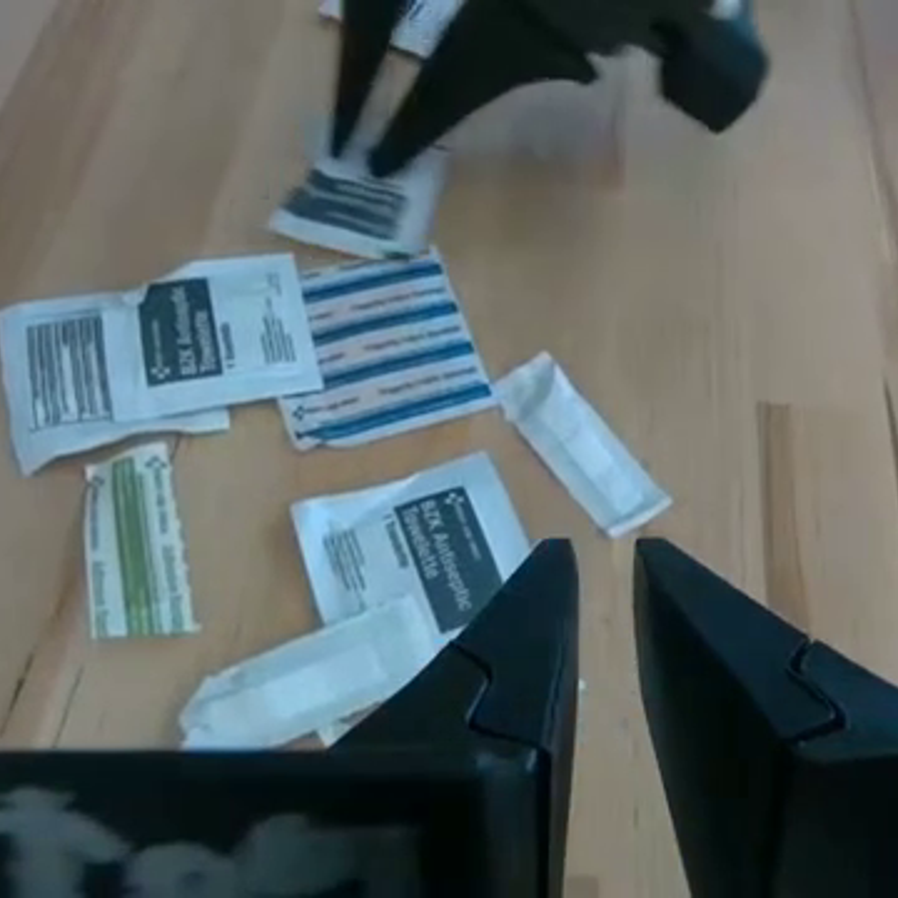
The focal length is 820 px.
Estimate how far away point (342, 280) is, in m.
0.252
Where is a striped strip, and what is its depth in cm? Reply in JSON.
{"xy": [412, 273], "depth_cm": 25.7}
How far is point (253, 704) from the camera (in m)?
0.192
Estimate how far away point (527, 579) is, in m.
0.090
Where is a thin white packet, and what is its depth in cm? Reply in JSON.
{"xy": [574, 440], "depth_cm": 23.8}
